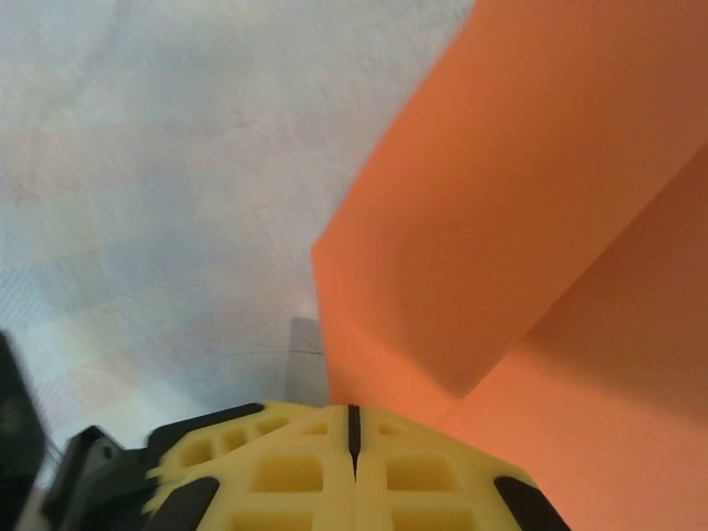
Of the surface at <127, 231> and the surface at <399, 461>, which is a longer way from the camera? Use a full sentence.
Of the two, the surface at <127, 231> and the surface at <399, 461>, the farther is the surface at <127, 231>.
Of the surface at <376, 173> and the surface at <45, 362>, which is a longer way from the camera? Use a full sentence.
Of the two, the surface at <376, 173> and the surface at <45, 362>, the farther is the surface at <45, 362>.
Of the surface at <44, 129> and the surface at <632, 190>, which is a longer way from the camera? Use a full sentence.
Of the two, the surface at <44, 129> and the surface at <632, 190>, the farther is the surface at <44, 129>.
